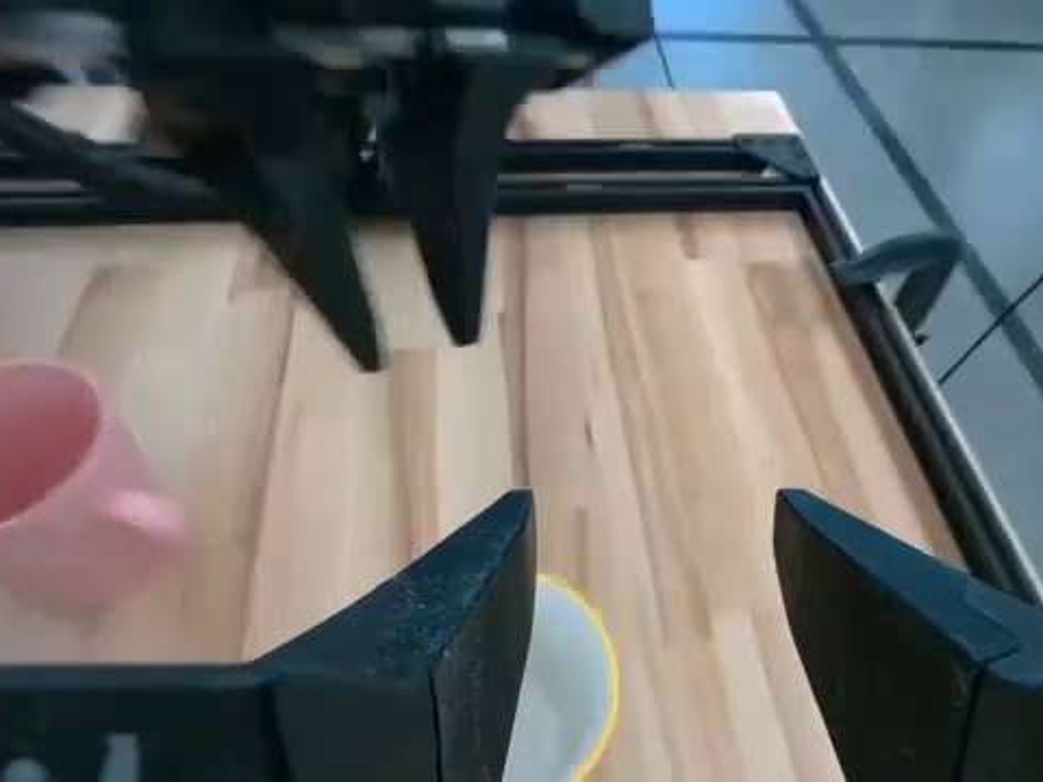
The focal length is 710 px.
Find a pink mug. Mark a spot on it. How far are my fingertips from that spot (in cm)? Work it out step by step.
Where the fingertips would meet: pixel (667, 515), depth ~ 10.9 cm
Pink mug: pixel (92, 522), depth ~ 29.1 cm
Forward = object depth - fingertip depth = 29.1 - 10.9 = 18.2 cm
Right of the fingertips ~ -22.0 cm
Down from the fingertips ~ 3.4 cm
Straight-line distance = sqrt(forward**2 + right**2 + down**2) = sqrt(18.2**2 + (-22.0)**2 + 3.4**2) = 28.8 cm
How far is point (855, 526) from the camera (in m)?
0.091
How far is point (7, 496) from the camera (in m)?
0.327
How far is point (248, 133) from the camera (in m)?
0.151
